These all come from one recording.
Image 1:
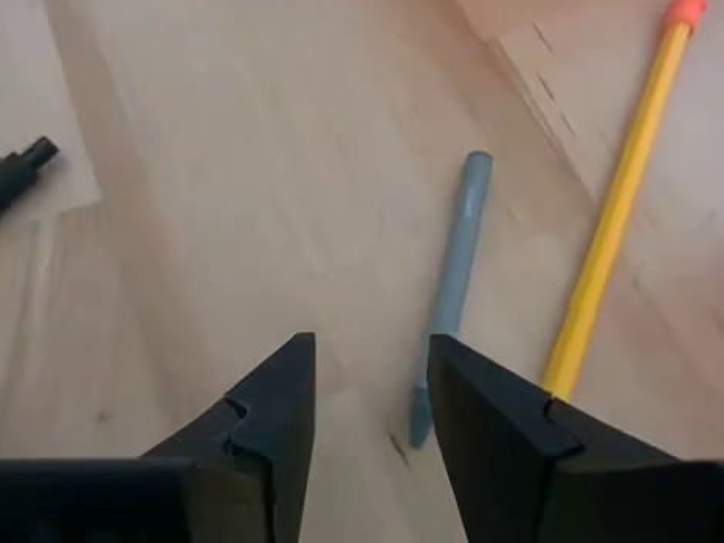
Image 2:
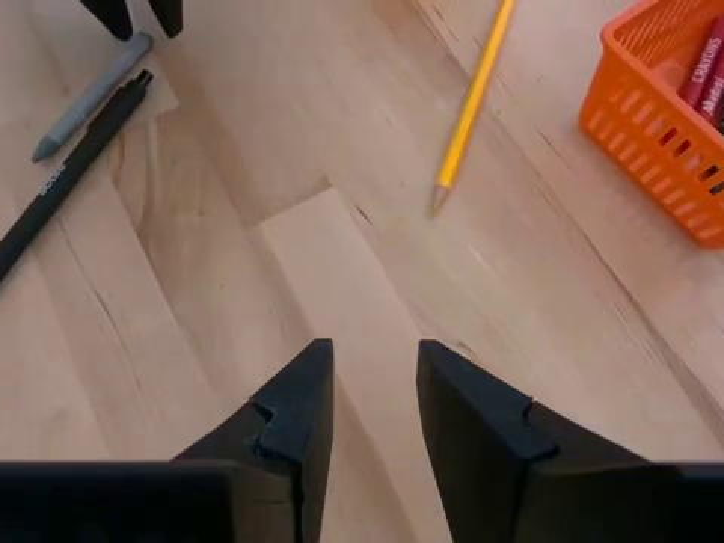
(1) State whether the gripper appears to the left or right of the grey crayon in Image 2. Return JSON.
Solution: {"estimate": "right"}
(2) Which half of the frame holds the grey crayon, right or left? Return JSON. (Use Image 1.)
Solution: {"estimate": "right"}
